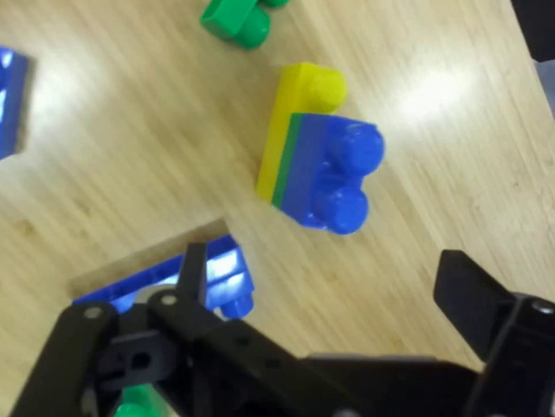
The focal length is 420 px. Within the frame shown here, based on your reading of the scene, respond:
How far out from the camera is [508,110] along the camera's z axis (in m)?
0.382

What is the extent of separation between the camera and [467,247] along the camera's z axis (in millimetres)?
403

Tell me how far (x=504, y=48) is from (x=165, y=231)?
314 millimetres

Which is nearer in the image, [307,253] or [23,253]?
[23,253]

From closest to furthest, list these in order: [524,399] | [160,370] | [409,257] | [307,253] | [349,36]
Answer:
[524,399]
[160,370]
[349,36]
[307,253]
[409,257]

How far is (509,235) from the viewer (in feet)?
1.363

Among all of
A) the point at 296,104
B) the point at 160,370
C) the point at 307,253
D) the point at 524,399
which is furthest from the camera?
the point at 307,253

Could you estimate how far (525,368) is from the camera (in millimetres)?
89

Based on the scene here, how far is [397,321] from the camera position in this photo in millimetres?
399

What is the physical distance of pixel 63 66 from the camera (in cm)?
26.2

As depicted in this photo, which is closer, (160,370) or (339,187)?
(160,370)

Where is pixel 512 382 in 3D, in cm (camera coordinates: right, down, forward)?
(4.4, 3.3, 8.4)

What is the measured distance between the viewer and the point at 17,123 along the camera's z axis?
0.258 meters

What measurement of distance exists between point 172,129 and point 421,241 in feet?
0.777

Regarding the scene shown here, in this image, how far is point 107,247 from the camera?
29.9cm

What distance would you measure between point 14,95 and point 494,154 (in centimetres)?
37.6

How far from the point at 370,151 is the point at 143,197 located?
0.164 metres

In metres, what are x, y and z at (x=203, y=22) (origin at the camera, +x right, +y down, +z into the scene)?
(-0.048, -0.121, 0.274)

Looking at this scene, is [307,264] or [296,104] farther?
[307,264]

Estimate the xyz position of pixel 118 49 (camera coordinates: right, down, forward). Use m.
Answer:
(-0.103, -0.103, 0.270)

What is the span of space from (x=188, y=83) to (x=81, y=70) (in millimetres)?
69

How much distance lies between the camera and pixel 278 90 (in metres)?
0.310

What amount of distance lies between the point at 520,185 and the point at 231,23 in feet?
0.997
